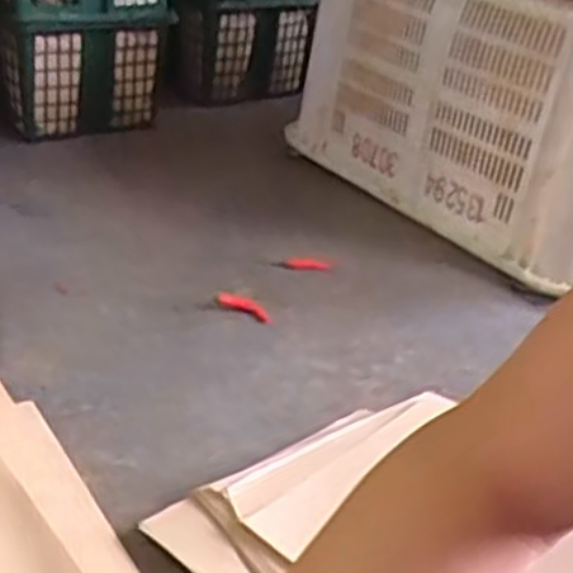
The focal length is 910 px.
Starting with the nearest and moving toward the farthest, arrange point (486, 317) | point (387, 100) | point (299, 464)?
point (299, 464)
point (486, 317)
point (387, 100)

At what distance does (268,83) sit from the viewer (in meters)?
2.12

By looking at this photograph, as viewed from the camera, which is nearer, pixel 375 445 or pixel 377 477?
pixel 377 477

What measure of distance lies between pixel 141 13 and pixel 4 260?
2.092 ft

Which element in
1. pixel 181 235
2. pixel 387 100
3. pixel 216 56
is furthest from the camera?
pixel 216 56

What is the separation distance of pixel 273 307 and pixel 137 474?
39.2 cm

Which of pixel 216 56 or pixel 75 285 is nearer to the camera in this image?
pixel 75 285

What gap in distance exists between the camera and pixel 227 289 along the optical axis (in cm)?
124.9

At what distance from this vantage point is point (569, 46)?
128.5 centimetres

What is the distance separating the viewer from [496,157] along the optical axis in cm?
139.7

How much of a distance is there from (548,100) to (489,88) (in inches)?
3.74

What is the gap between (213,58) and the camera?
201.0 cm

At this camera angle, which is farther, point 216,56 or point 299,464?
point 216,56

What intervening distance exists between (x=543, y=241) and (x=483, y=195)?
12.2 centimetres

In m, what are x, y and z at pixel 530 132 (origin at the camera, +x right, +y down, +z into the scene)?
(0.354, -0.224, 1.346)

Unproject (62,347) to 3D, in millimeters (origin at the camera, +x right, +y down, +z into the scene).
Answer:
(-266, 73, 1076)

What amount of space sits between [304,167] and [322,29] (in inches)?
10.49

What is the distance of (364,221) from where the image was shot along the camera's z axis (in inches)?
59.48

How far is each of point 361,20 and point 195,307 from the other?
27.12 inches

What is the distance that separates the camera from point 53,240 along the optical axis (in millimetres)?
1374

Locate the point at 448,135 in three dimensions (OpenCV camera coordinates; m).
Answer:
(0.255, -0.240, 1.463)

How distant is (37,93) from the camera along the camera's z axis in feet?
5.43

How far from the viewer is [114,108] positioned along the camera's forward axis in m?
1.79
